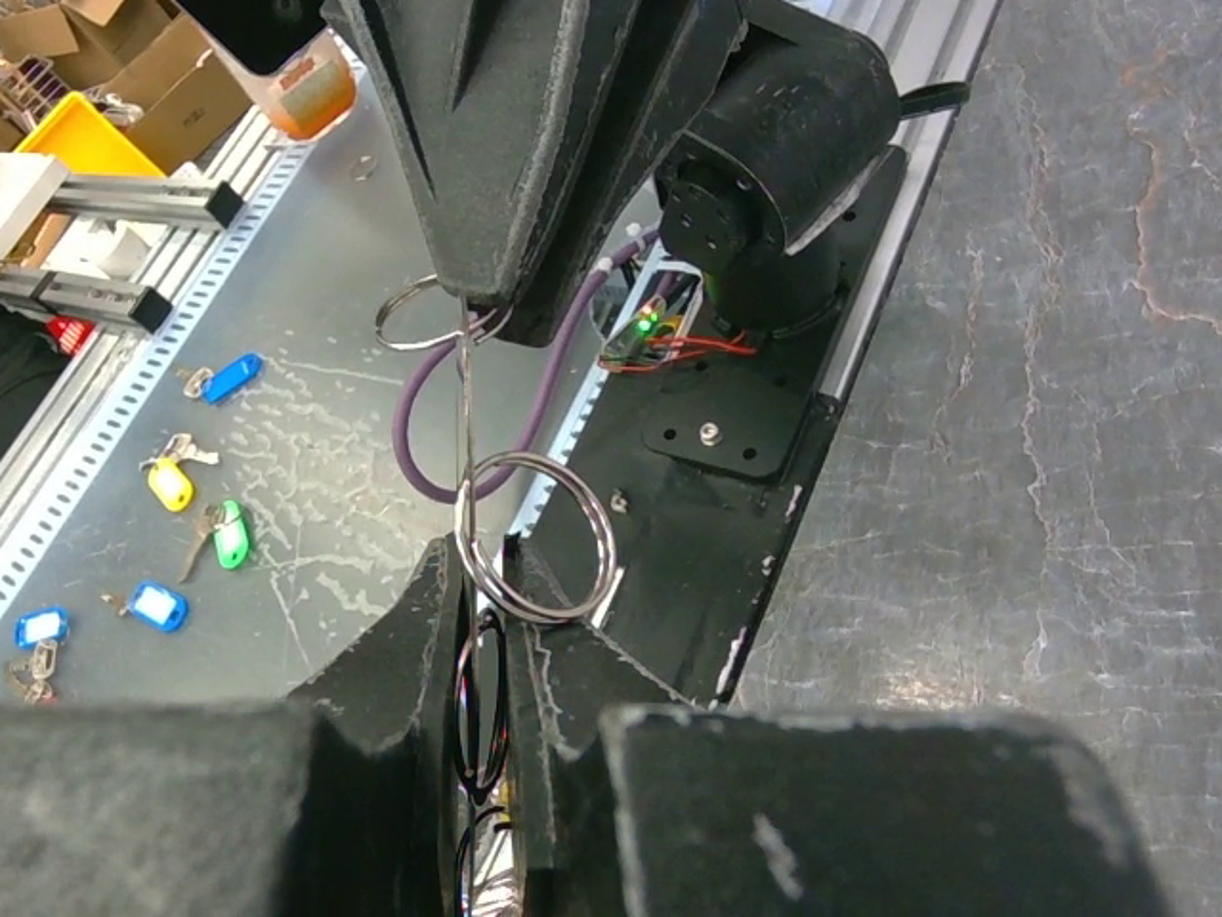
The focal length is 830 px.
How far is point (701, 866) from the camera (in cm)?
3.0
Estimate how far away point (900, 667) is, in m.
0.32
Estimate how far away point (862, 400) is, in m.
0.37
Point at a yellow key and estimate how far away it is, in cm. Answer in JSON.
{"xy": [168, 482], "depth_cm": 53.6}
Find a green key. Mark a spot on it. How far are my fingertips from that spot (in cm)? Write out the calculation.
Where the fingertips would meet: at (485, 554), depth ~ 15.0 cm
Green key: at (231, 539), depth ~ 48.8 cm
Forward = object depth - fingertip depth = 48.8 - 15.0 = 33.8 cm
Right of the fingertips ~ -15.4 cm
Down from the fingertips ~ 3.0 cm
Total distance = sqrt(forward**2 + right**2 + down**2) = sqrt(33.8**2 + (-15.4)**2 + 3.0**2) = 37.3 cm
